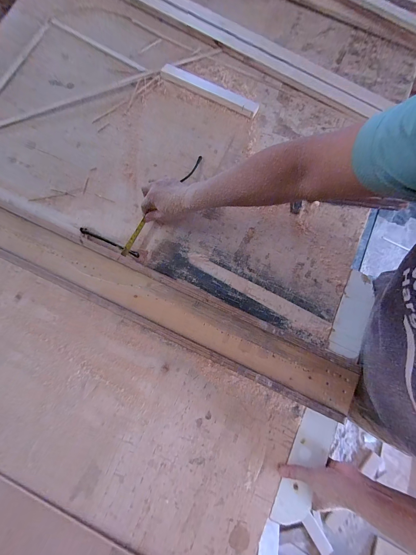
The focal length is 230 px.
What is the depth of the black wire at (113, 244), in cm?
56.0
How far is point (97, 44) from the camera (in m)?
0.659
